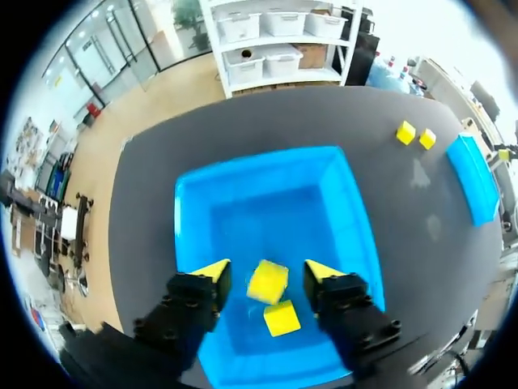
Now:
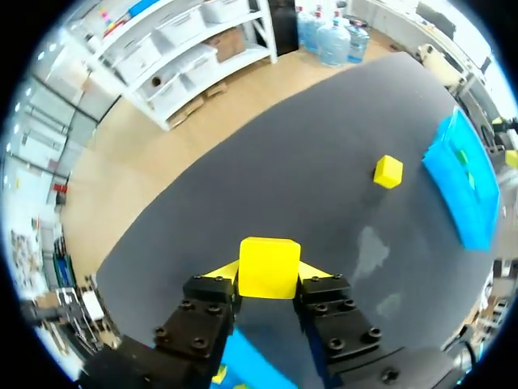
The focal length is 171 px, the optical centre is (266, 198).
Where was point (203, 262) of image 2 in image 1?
[312, 129]
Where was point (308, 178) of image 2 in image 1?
[386, 120]
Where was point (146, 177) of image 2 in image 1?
hidden
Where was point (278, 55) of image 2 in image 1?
[346, 84]
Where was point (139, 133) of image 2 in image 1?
[200, 93]
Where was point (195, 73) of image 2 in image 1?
[277, 65]
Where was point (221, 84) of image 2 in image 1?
[291, 85]
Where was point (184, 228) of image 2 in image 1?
[301, 107]
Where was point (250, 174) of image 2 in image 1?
[355, 104]
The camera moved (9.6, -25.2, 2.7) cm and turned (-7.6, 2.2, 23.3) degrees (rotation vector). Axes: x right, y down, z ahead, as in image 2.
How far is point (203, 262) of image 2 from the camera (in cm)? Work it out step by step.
In image 1: (312, 129)
Lens distortion: too large to triangulate
Estimated depth ≈ 21.1 cm
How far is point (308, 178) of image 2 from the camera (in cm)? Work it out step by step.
In image 1: (386, 120)
Lens distortion: too large to triangulate
Estimated depth ≈ 21.4 cm
